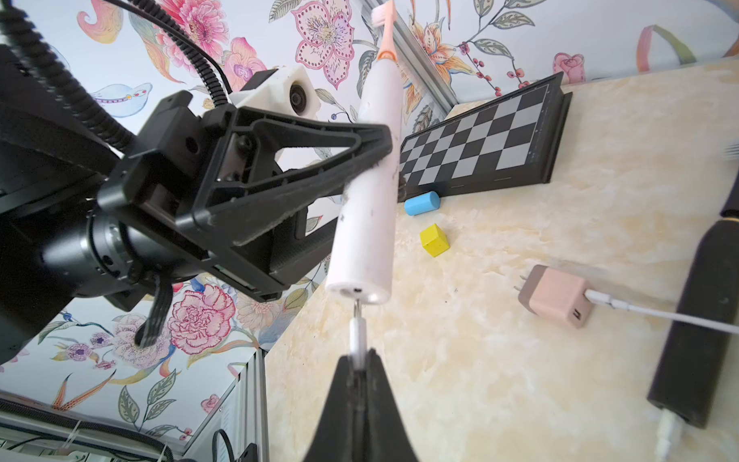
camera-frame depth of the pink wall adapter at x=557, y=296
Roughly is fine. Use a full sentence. In camera coordinates, the pink wall adapter at x=557, y=296 has a depth of 10 inches.
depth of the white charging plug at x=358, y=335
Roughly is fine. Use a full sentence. In camera coordinates, the white charging plug at x=358, y=335 has a depth of 4 inches.
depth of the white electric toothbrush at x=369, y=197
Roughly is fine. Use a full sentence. In camera coordinates, the white electric toothbrush at x=369, y=197 has a depth of 4 inches.
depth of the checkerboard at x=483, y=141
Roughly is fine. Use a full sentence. In camera coordinates, the checkerboard at x=483, y=141 has a depth of 17 inches.
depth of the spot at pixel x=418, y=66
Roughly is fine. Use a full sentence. In camera coordinates, the spot at pixel x=418, y=66 has a depth of 24 inches.
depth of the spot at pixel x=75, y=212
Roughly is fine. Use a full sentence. In camera coordinates, the spot at pixel x=75, y=212 has a depth of 5 inches.
